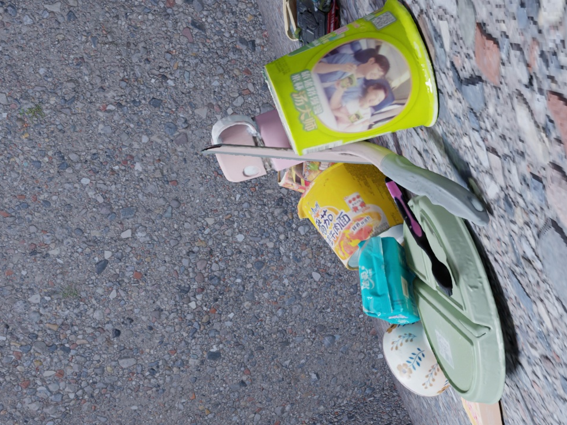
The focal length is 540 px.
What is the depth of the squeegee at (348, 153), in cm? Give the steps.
Opposite edges: (205, 148), (489, 221)
Physical size across the view ≈ 26.7 cm
Apparent size = √((489 − 205)² + (221 − 148)²) = 293 px
Distance from the camera = focal length × physical size ÷ apparent size = 540 × 26.7 ÷ 293 = 49.2 cm
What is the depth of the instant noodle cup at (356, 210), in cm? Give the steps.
Opposite edges: (331, 166), (402, 242)
Physical size across the view ≈ 14.0 cm
Apparent size = √((402 − 331)² + (242 − 166)²) = 104 px
Distance from the camera = focal length × physical size ÷ apparent size = 540 × 14.0 ÷ 104 = 72.7 cm
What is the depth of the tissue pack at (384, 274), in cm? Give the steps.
Opposite edges: (382, 237), (392, 324)
Physical size across the view ≈ 10.9 cm
Apparent size = √((392 − 382)² + (324 − 237)²) = 88 px
Distance from the camera = focal length × physical size ÷ apparent size = 540 × 10.9 ÷ 88 = 66.9 cm
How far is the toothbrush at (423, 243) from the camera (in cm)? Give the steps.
Opposite edges: (392, 180), (451, 295)
Physical size across the view ≈ 12.7 cm
Apparent size = √((451 − 392)² + (295 − 180)²) = 129 px
Distance from the camera = focal length × physical size ÷ apparent size = 540 × 12.7 ÷ 129 = 53.2 cm
